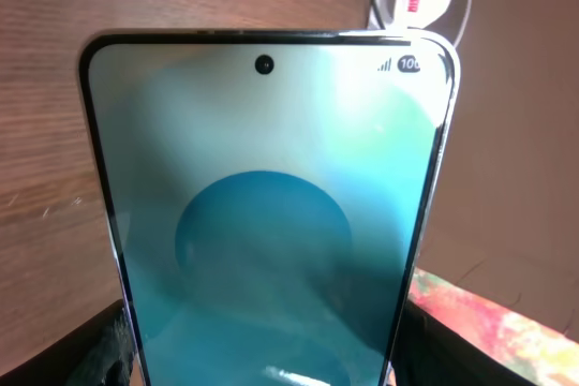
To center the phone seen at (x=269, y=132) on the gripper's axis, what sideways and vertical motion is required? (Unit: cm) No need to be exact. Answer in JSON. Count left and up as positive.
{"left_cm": 0, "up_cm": 5}
